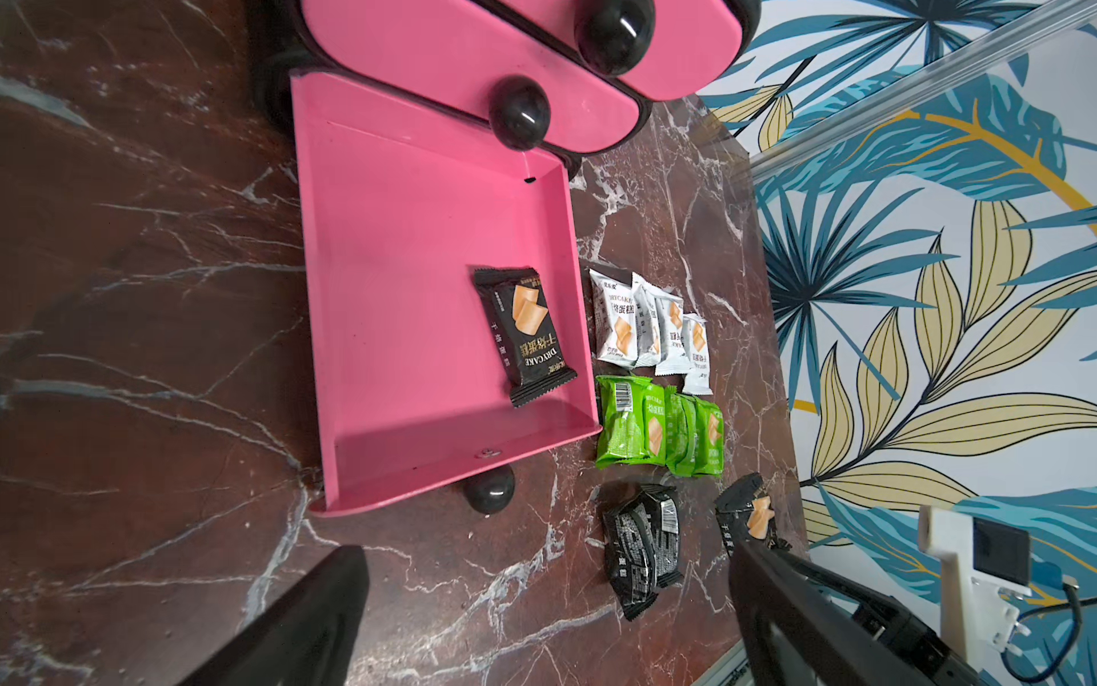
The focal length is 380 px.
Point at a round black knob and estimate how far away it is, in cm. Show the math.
Location: (520, 112)
Opposite edges: (489, 111), (550, 115)
Span in the image = sqrt((550 - 489)**2 + (115 - 111)**2) = 61 px
True span ~ 2.9 cm
Distance = focal length * true span / span in the image = 380 * 2.9 / 61 = 18.1 cm
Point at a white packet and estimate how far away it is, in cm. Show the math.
Location: (615, 306)
Opposite edges: (611, 279), (619, 365)
Span in the image = sqrt((619 - 611)**2 + (365 - 279)**2) = 86 px
True span ~ 7.3 cm
Distance = focal length * true span / span in the image = 380 * 7.3 / 86 = 32.3 cm
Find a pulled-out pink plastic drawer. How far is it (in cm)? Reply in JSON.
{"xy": [424, 203], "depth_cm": 23.7}
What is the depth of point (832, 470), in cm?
64.2
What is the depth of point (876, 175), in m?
0.644
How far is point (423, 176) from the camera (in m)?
0.238
